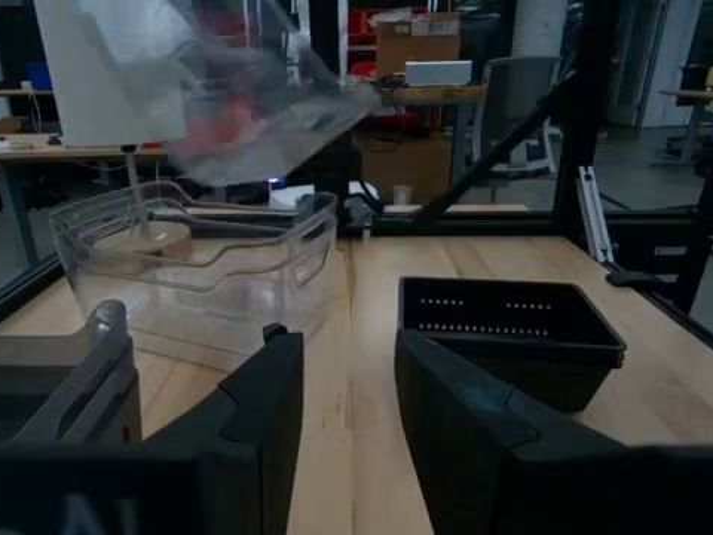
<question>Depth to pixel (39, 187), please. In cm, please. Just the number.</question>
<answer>341.3</answer>
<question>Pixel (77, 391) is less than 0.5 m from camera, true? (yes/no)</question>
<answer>Yes</answer>
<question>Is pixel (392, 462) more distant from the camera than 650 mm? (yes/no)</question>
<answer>No</answer>
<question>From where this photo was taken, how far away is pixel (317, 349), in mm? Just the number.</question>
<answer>465</answer>
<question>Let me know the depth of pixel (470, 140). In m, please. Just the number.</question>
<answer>2.475</answer>
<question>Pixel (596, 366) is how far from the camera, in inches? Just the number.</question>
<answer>13.5</answer>
